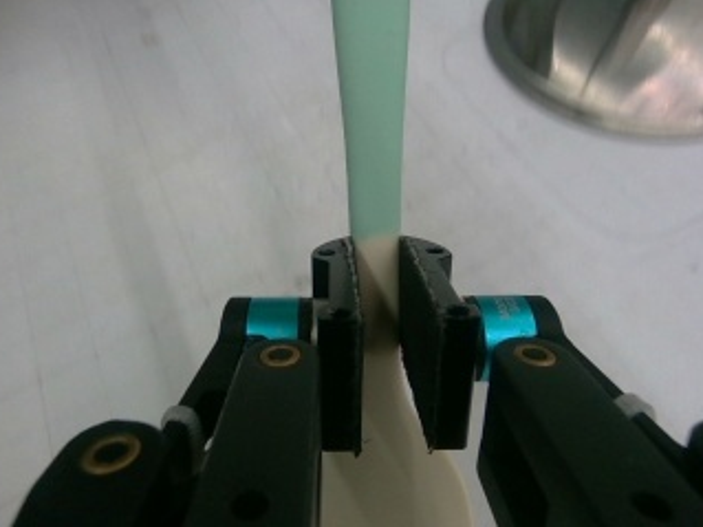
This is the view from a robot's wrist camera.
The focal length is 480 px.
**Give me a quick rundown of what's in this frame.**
A black two-finger gripper with teal bands is closed around a utensil that is mint green at the far end and cream toward the camera. Below is a pale, lightly marked surface. Part of a shiny round metal object shows in the top right corner.

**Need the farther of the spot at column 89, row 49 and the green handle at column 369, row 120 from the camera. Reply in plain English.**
That's the spot at column 89, row 49.

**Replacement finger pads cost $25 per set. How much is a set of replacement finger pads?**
A set of replacement finger pads costs $25.

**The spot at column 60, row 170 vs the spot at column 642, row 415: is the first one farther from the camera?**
yes

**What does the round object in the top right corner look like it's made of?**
Shiny metal, likely stainless steel

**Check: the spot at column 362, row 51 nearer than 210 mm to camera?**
yes

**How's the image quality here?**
It's usable but a bit soft and grainy, with fairly even, muted lighting.

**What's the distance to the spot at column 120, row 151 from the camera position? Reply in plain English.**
Its depth is about 235 mm.

